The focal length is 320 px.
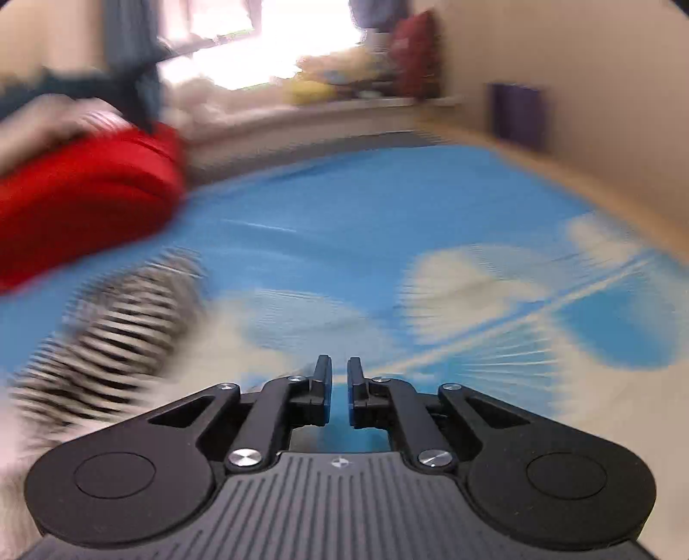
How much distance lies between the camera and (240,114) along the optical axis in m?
1.003

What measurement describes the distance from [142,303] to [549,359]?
1.508 ft

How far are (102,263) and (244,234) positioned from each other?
0.331 meters

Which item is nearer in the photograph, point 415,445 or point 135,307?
point 415,445

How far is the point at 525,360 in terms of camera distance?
0.291 metres

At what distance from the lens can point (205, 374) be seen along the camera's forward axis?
1.028ft

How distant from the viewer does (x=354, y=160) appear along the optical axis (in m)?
0.828

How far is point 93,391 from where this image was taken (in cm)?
24.4

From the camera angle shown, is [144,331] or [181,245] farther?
[181,245]

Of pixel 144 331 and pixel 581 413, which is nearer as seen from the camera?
pixel 581 413

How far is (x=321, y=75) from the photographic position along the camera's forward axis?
1.022 metres

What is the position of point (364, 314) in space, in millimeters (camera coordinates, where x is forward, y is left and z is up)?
(371, -25, -28)

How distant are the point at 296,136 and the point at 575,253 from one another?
0.943 m

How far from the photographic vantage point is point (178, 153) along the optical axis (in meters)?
0.827

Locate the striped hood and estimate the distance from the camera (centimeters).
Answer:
(120, 327), 29.4 centimeters

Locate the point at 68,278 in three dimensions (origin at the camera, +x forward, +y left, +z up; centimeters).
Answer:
(50.9, 59.3, 2.5)

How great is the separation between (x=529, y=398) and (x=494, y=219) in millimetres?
364

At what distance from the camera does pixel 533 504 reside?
3.9cm
